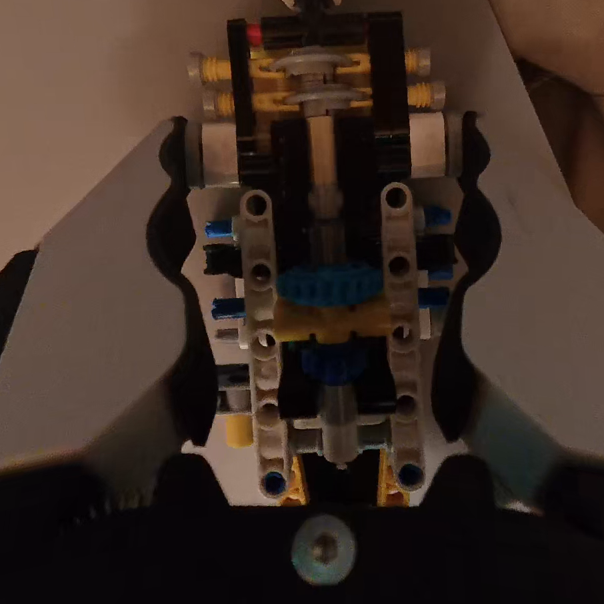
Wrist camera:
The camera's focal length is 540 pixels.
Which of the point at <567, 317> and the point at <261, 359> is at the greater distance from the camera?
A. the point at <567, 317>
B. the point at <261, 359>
B
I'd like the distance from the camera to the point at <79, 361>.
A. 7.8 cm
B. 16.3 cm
A
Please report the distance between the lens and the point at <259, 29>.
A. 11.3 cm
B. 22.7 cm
A
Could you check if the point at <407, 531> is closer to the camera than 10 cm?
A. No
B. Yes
B
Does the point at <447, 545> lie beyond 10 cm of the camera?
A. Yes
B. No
B
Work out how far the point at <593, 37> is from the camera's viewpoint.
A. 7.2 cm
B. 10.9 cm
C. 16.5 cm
C
